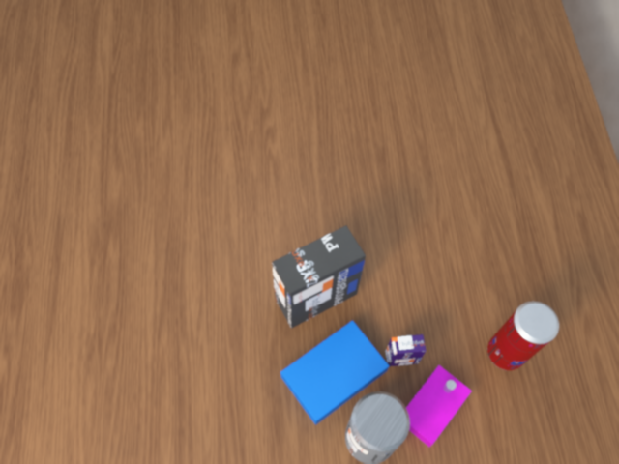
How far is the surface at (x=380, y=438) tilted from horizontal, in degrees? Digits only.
0
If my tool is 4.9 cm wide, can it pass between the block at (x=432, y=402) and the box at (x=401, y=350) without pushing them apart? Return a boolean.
False
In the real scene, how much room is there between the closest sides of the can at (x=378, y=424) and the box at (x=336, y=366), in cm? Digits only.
2.1
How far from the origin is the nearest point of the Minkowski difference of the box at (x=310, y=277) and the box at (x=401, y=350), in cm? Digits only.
9.0
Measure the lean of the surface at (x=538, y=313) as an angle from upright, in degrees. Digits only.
90
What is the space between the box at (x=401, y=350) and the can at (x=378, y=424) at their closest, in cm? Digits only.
6.4
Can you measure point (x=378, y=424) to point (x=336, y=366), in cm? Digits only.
13.6
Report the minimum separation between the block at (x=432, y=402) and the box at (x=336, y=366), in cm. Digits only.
4.9
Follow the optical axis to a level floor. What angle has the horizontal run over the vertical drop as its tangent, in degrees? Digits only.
26
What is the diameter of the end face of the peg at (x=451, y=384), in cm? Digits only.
1.2
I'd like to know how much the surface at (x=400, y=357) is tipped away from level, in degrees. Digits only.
89
